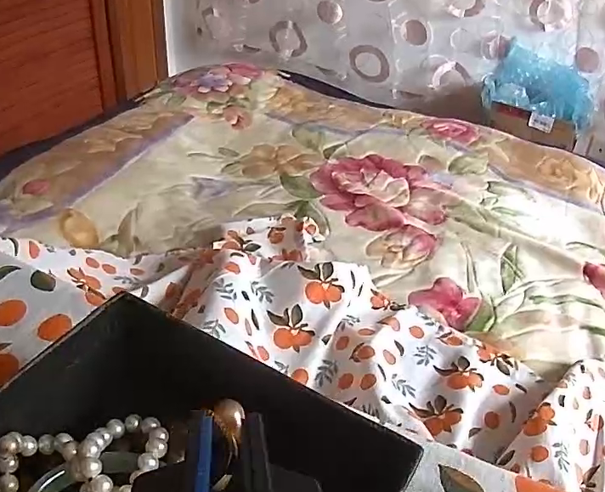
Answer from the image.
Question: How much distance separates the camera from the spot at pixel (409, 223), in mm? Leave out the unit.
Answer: 864

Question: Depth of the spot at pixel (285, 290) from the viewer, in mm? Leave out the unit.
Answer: 626

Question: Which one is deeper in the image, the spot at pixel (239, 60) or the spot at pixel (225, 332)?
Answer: spot at pixel (239, 60)

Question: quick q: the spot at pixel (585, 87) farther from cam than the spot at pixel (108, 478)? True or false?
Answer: True

